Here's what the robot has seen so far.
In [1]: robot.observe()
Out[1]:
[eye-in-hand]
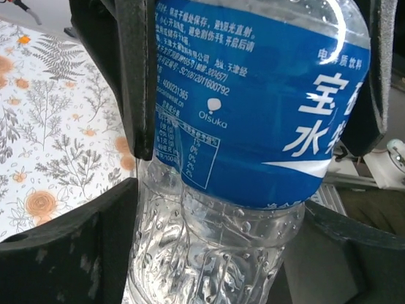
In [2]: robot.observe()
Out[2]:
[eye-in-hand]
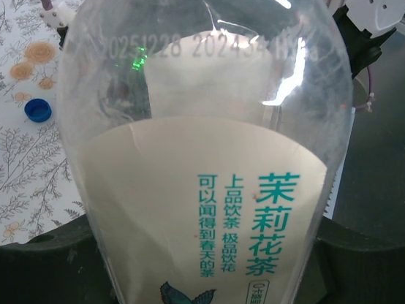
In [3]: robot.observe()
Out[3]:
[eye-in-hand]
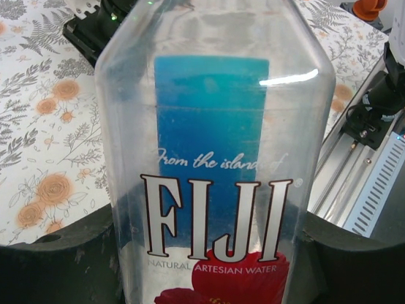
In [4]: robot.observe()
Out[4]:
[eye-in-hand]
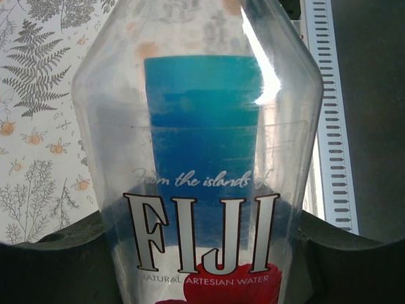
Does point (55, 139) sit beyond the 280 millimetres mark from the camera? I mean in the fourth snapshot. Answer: yes
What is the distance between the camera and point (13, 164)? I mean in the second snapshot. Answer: approx. 357 millimetres
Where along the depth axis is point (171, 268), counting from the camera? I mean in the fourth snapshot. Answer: approx. 66 millimetres
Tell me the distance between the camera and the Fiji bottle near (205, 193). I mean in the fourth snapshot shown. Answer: approx. 58 millimetres
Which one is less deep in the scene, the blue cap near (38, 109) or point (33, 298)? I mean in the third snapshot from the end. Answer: point (33, 298)
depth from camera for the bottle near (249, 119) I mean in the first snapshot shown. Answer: approx. 65 millimetres
